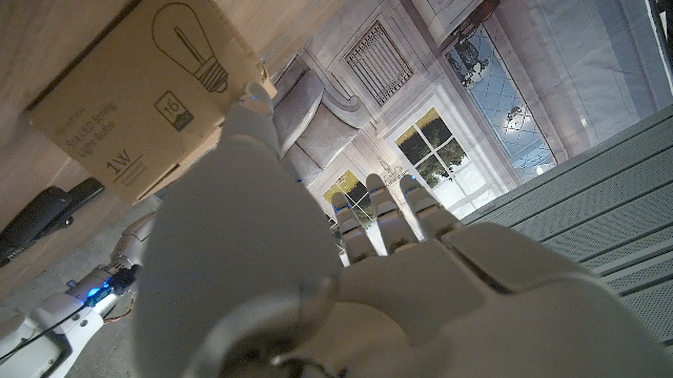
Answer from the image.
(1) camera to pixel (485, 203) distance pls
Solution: 93.3 centimetres
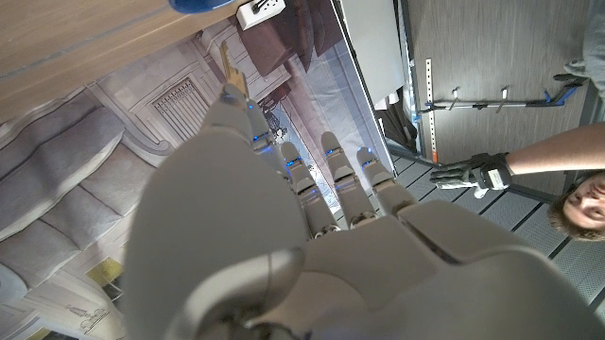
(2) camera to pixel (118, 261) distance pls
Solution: 72.9 centimetres
